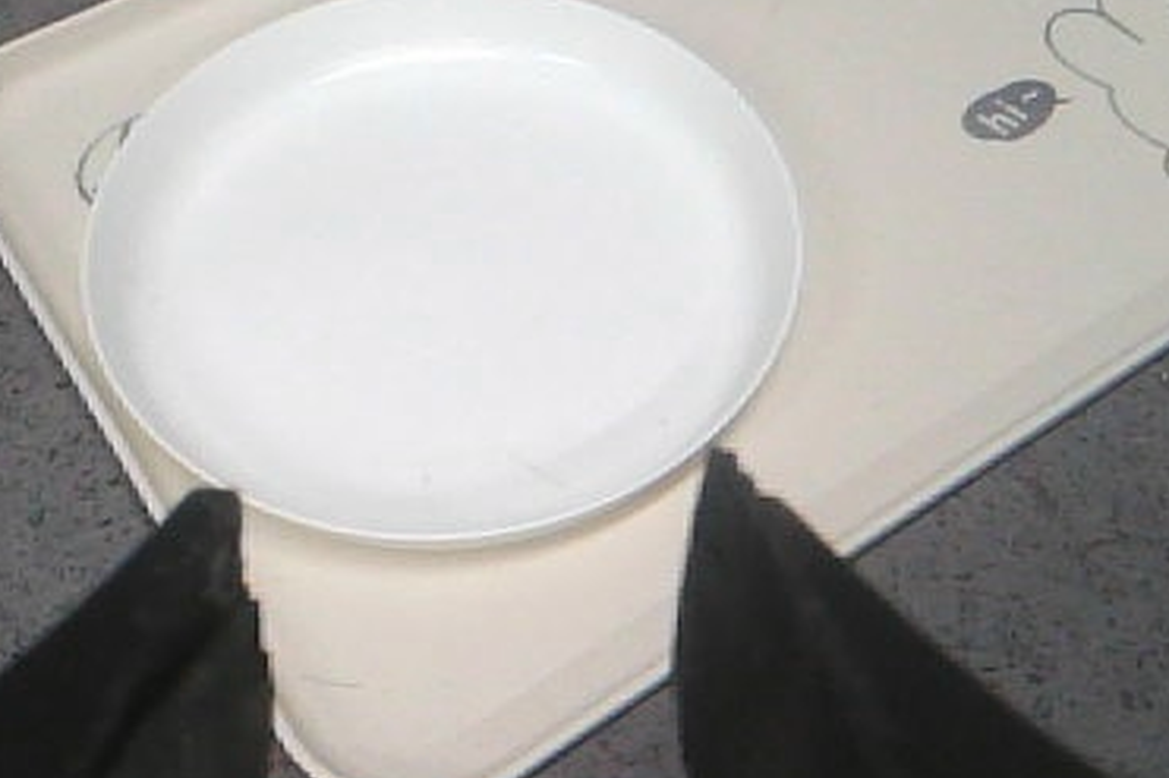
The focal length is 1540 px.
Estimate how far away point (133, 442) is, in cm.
37.3
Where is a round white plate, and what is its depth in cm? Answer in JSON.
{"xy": [442, 259], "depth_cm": 41.0}
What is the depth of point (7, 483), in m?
0.376
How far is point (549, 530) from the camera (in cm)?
34.6
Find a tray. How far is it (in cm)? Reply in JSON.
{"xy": [1066, 86], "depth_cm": 44.5}
